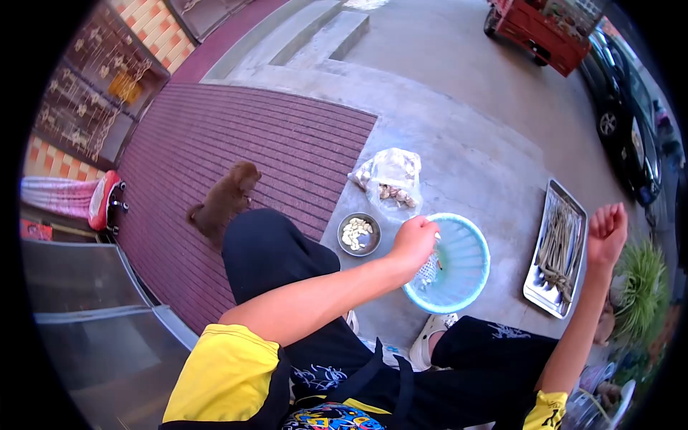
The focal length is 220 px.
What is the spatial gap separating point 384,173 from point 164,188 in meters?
1.121

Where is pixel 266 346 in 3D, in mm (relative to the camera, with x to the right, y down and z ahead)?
(-97, 136, 194)

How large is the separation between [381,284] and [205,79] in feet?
5.673

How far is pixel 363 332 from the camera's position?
0.697 m

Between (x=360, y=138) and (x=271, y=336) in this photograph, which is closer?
(x=271, y=336)

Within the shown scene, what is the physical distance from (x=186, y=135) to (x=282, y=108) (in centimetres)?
62.6

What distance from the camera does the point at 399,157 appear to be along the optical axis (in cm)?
74.3

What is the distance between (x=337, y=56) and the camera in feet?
4.710

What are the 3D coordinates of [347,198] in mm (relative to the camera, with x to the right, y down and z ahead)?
(-36, -78, 789)

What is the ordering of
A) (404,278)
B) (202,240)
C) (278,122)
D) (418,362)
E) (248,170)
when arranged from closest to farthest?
(404,278), (418,362), (248,170), (202,240), (278,122)

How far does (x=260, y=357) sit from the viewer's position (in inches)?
6.78

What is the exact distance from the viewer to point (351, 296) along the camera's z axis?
9.89 inches

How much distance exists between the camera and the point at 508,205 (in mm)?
756

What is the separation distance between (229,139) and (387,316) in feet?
3.324

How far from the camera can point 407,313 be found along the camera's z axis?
2.264 ft

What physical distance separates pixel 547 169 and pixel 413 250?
4.395ft

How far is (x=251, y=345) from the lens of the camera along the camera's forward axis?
0.182m

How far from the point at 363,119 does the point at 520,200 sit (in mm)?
761

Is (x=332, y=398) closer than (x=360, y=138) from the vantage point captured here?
Yes

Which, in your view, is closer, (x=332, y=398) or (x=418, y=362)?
(x=332, y=398)

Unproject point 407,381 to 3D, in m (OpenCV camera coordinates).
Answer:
(0.102, 0.331, 0.354)

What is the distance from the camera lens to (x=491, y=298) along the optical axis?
689mm

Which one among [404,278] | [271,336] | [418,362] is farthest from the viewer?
[418,362]
